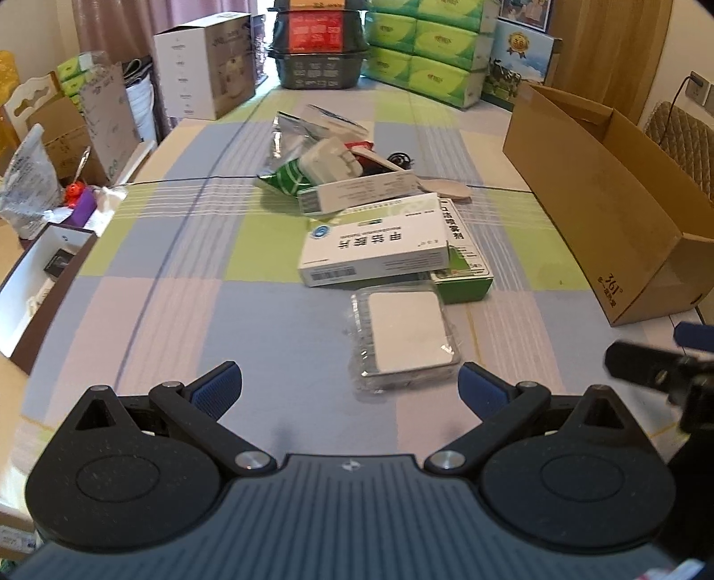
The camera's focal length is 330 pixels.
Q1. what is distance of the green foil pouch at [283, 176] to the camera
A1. 338 mm

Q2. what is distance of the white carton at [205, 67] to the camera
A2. 414 mm

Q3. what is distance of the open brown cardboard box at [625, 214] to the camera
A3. 244 mm

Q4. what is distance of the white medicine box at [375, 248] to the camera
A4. 276 mm

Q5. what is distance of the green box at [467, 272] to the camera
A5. 273 mm

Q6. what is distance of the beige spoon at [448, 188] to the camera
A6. 393 mm

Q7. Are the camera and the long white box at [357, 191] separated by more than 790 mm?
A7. No

